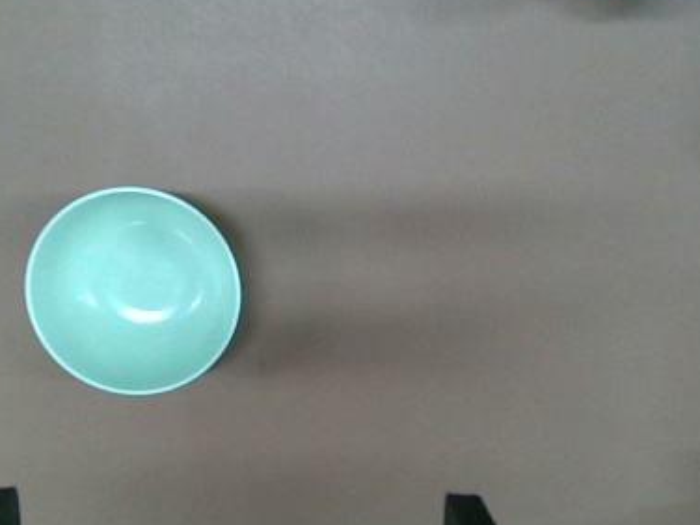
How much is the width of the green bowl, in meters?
0.135 m
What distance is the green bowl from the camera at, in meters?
0.495 m
